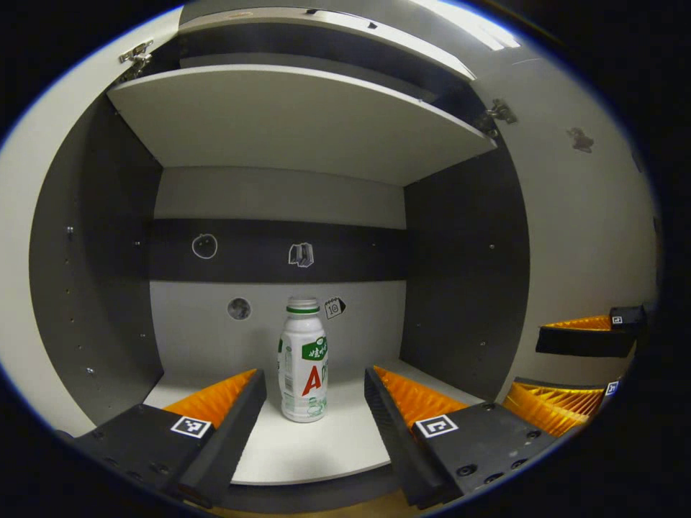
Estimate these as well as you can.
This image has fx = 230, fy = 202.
how far is the point at column 452, row 331 from the point at column 322, row 201 in real life 13.7 in
how far is the point at column 128, row 206 from the point at column 211, row 106 in real life 7.5 in
how far is the point at column 323, row 345 from the point at column 373, row 429 in real life 6.5 in
i need the depth for the point at column 133, row 239 8.9 in
If I'm looking through this camera, how far away is the point at column 322, row 201? 16.3 in
How far is the point at column 128, row 206 from where the picture was taken? 7.9 in
